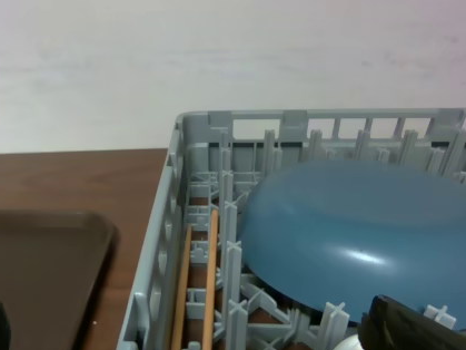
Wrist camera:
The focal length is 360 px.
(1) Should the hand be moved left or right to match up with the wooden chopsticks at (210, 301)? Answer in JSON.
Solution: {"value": "right"}
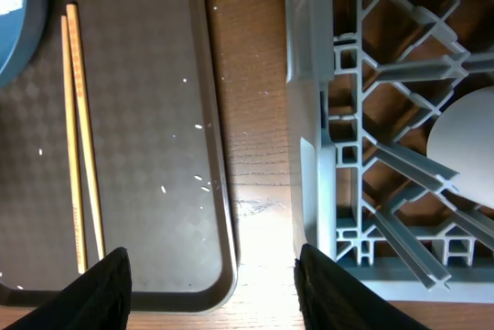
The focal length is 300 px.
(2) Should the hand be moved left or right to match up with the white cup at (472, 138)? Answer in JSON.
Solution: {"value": "right"}
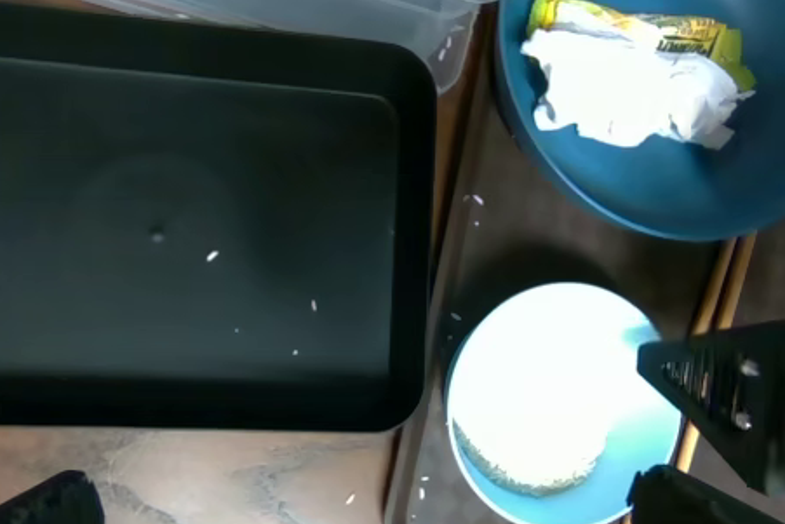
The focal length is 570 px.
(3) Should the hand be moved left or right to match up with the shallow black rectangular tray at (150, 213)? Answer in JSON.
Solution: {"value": "left"}
